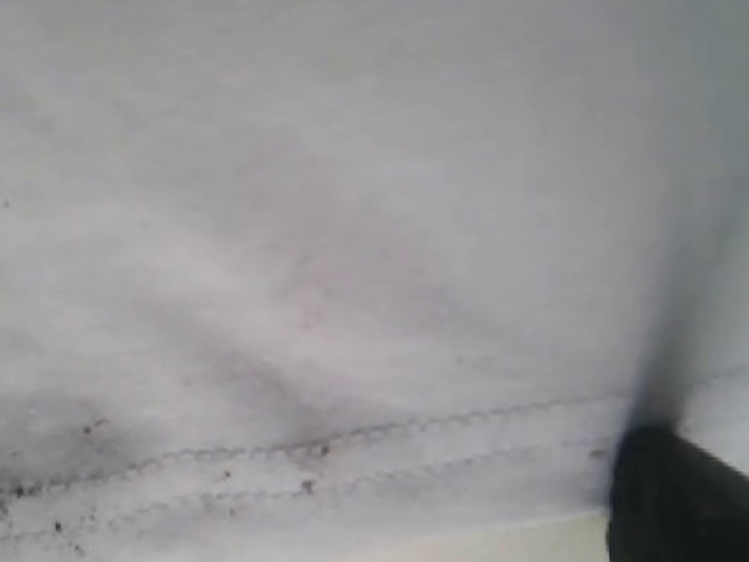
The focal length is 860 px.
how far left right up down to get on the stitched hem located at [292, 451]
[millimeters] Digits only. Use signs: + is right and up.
[1, 6]
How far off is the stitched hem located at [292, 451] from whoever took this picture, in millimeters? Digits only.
120
